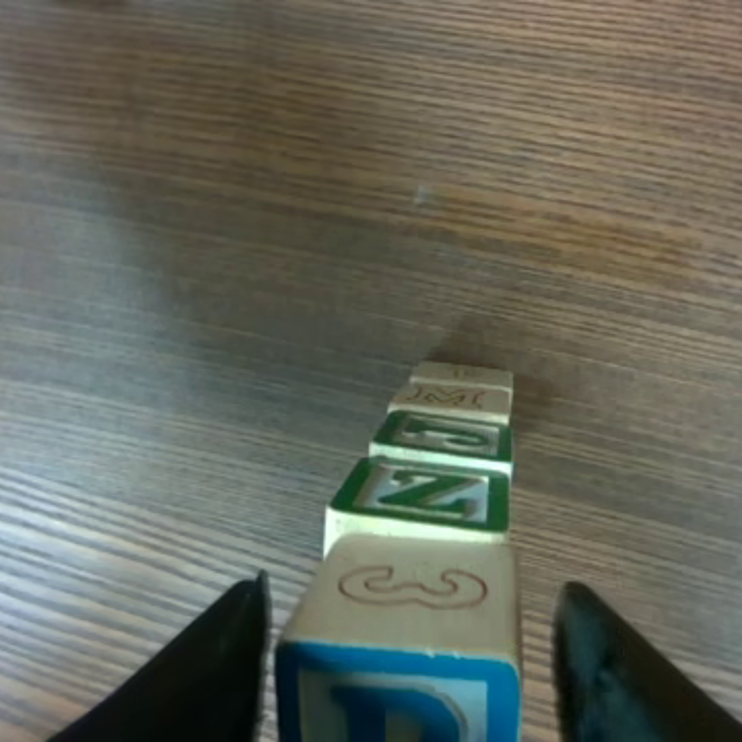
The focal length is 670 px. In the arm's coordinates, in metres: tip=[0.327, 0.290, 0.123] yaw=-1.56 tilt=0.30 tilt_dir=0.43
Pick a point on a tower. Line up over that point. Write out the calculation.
Tower: at (402, 541)
Spot straight below the gripper: (410, 615)
Gap right in the image ≈ -0.003 m
Gap up in the image ≈ 0.006 m
Image right, in the arm's axes = (cos(yaw), sin(yaw)) = (cos(-1.56), sin(-1.56)) = (0.011, -1.000)
Image up, in the arm's axes = (-sin(yaw), cos(yaw)) = (1.000, 0.011)
Move = gap right × image right + gap up × image up = -0.003 × (0.011, -1.000) + 0.006 × (1.000, 0.011) = (0.006, 0.003) m
New position = tip + move = (0.327, 0.290) + (0.006, 0.003) = (0.333, 0.293) m
Length of the move = √(0.006² + 0.003²) = 0.007 m
Lined up before moving (within 0.02 m)? 0.007 < 0.02, so yes
